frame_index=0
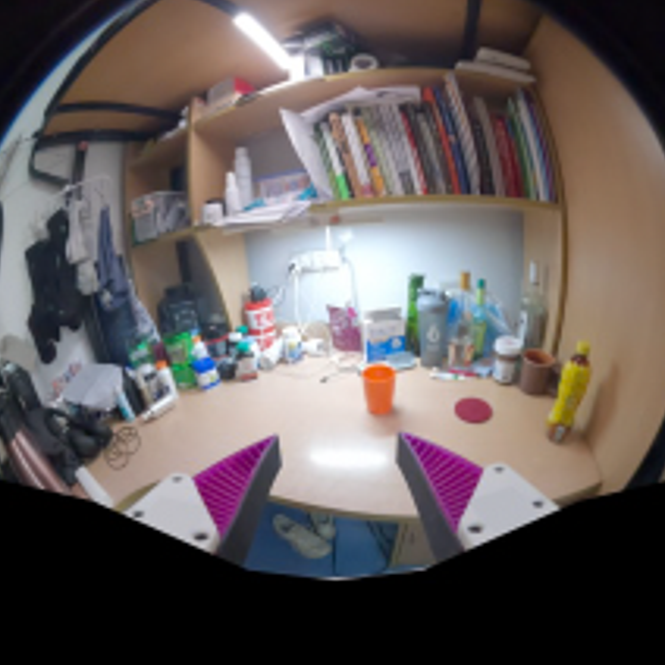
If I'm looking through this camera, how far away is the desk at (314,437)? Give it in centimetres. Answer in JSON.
{"result_cm": 54.8}
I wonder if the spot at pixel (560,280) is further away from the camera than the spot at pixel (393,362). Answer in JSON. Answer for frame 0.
{"result": false}
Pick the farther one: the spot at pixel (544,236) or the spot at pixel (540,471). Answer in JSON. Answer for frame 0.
{"result": "spot at pixel (544,236)"}
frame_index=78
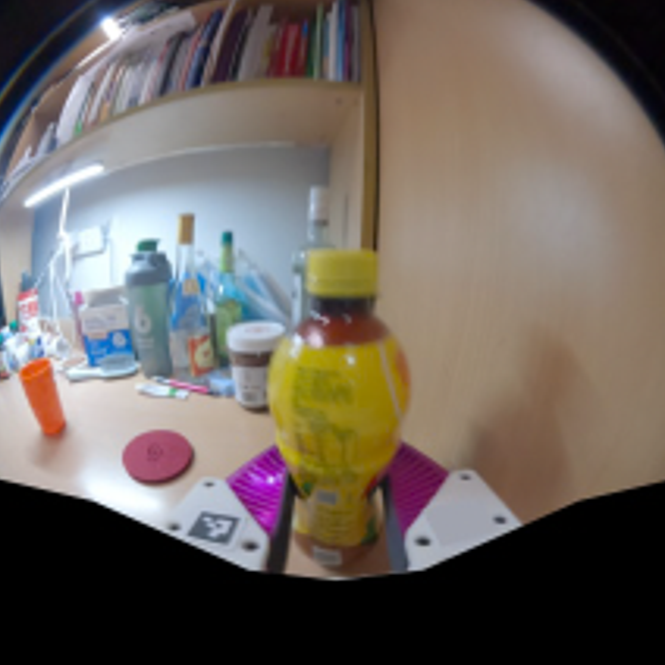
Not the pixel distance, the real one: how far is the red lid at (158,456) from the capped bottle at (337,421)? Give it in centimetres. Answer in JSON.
{"result_cm": 27.1}
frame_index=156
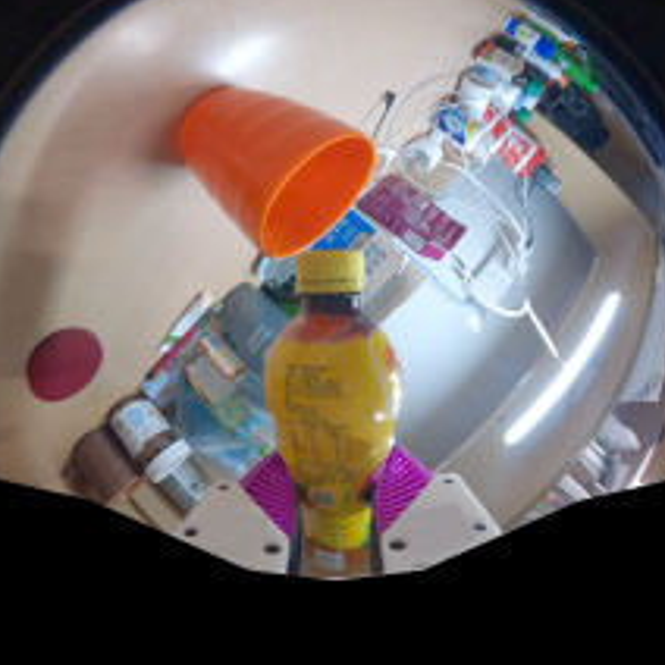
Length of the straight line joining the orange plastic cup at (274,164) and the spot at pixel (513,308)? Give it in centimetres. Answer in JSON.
{"result_cm": 64.8}
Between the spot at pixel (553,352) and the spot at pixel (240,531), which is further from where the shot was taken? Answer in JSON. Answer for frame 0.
{"result": "spot at pixel (553,352)"}
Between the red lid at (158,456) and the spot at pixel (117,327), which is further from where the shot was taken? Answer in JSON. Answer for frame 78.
{"result": "spot at pixel (117,327)"}
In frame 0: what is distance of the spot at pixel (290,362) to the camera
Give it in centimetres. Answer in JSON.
{"result_cm": 89.3}
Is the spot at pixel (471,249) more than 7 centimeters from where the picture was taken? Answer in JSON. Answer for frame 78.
{"result": true}
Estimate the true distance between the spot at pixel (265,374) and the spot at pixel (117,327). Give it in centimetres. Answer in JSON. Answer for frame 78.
{"result_cm": 37.2}
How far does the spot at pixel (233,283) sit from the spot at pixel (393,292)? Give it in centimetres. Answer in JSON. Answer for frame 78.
{"result_cm": 29.3}
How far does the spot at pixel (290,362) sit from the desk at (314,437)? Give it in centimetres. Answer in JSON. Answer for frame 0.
{"result_cm": 38.0}
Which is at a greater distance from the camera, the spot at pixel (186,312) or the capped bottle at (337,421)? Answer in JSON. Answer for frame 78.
{"result": "spot at pixel (186,312)"}
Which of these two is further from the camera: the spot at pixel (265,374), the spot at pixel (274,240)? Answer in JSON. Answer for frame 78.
{"result": "spot at pixel (274,240)"}
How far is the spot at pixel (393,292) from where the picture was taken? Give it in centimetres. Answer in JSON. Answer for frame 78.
{"result_cm": 30.1}
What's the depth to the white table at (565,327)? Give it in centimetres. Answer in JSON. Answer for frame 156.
{"result_cm": 47.8}
